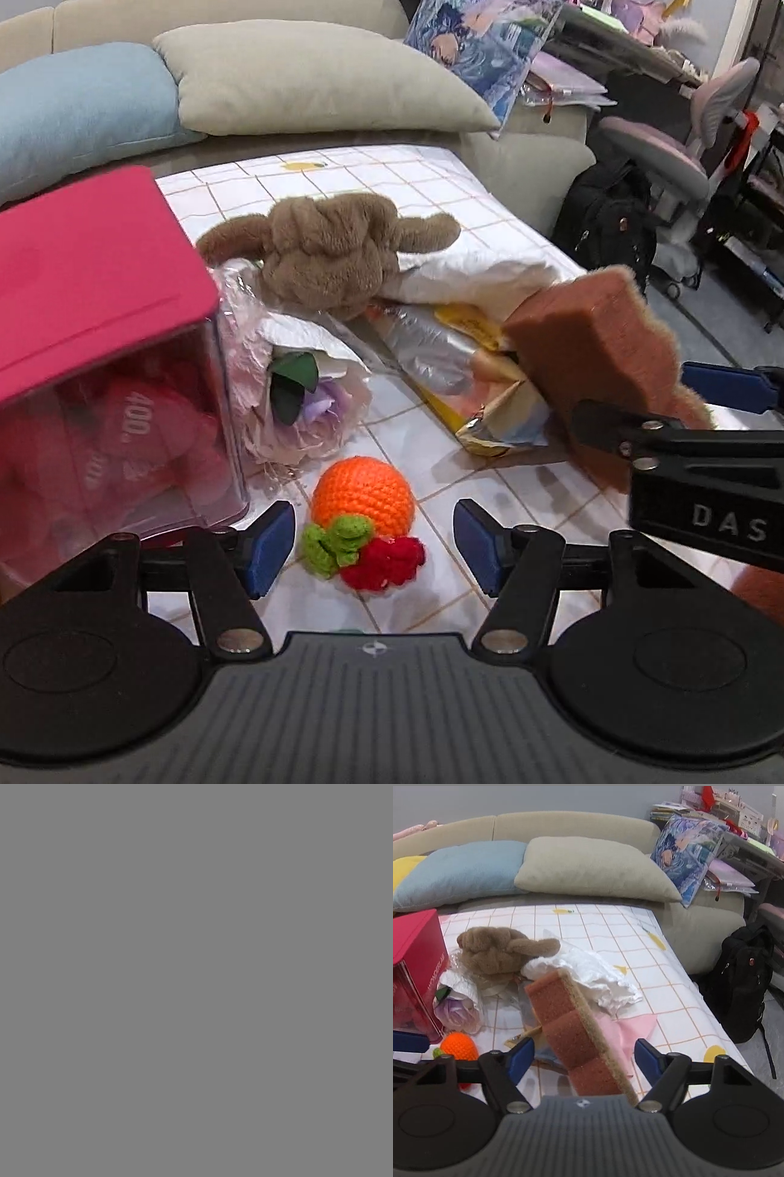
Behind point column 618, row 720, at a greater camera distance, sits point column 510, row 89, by five hundred ninety-six millimetres.
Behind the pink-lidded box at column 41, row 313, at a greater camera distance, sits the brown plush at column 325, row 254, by eighty-four millimetres.
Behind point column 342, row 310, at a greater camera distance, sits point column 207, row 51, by two hundred twenty-eight millimetres.
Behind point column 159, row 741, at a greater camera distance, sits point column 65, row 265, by seventy millimetres.
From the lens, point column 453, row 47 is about six hundred thirty-five millimetres away.
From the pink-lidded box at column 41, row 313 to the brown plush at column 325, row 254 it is one hundred thirteen millimetres.
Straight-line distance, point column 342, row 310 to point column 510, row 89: seven hundred three millimetres.
